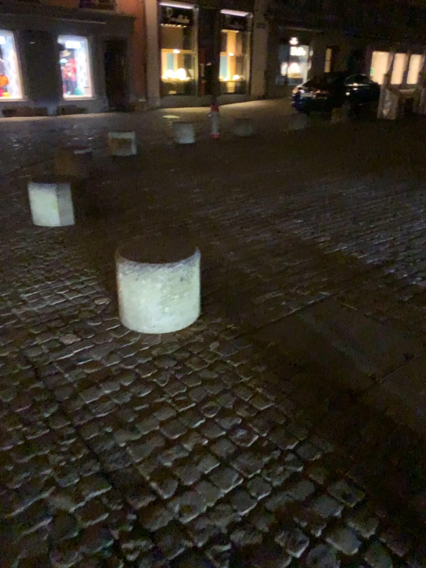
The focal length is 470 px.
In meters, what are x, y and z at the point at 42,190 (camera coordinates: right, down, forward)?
(-1.58, -0.81, 4.34)

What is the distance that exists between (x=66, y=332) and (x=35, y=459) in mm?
951

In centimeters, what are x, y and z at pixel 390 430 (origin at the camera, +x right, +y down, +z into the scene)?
(74, 63, 192)

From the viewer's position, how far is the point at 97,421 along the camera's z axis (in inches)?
77.4

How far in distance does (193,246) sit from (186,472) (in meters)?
2.28

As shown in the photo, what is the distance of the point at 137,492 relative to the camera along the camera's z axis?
5.39ft

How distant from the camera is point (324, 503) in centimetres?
159

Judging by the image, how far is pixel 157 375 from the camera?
2.27 metres

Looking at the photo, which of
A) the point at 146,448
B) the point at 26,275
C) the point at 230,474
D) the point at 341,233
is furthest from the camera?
the point at 341,233

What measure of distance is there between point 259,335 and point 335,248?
1.53 meters

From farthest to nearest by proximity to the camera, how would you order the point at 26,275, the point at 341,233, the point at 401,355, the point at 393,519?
the point at 341,233 → the point at 26,275 → the point at 401,355 → the point at 393,519

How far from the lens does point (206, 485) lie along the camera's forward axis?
167 cm

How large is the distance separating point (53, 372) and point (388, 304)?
6.62ft

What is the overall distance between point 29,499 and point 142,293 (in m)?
1.16

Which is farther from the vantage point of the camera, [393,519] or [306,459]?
[306,459]

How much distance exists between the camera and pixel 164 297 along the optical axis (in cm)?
253

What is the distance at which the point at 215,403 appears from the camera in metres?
2.07

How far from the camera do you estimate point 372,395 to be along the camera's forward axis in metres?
2.12

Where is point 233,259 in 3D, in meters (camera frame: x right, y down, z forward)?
(0.16, -0.14, 3.58)

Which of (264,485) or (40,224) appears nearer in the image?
(264,485)

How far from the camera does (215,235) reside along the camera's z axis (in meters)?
4.10

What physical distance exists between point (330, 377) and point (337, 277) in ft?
3.94

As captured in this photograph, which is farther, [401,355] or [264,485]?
[401,355]
